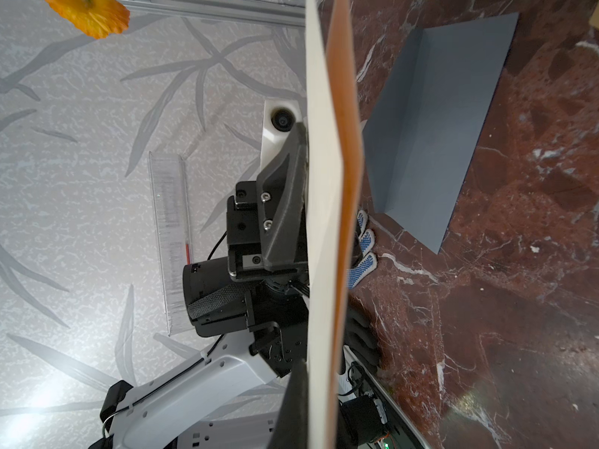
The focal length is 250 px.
the matte grey rectangular sheet located at (441,136) distance from lens: 28cm
the surface at (257,370) depth: 26cm
the surface at (558,148) depth estimate: 18cm
more remote of the surface at (525,147) and the surface at (374,389): The surface at (374,389)
Distance (the matte grey rectangular sheet located at (441,136), the surface at (558,148)): 11cm
